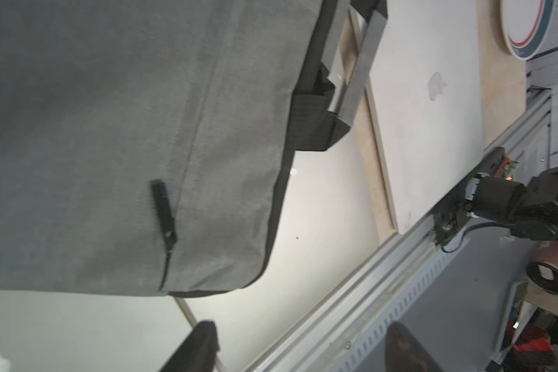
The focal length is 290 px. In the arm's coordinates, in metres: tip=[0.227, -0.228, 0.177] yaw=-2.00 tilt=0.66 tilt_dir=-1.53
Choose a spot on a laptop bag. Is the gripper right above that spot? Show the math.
Laptop bag: at (44, 68)
Where the gripper would land: (188, 214)
Offset right in the picture ~ -0.061 m
Offset up in the picture ~ 0.081 m
Picture right, in the arm's axes = (cos(yaw), sin(yaw)) = (cos(-2.00), sin(-2.00)) = (-0.416, -0.909)
Picture up, in the arm's axes = (-sin(yaw), cos(yaw)) = (0.909, -0.416)
Move = offset right * picture right + offset up * picture up = -0.061 * (-0.416, -0.909) + 0.081 * (0.909, -0.416) = (0.099, 0.022) m
Target = tip + move = (0.227, -0.228) + (0.099, 0.022) = (0.326, -0.206) m
Distance to move = sqrt(0.099**2 + 0.022**2) = 0.101 m
Lined up (within 0.02 m)? 0.101 >= 0.02, so no
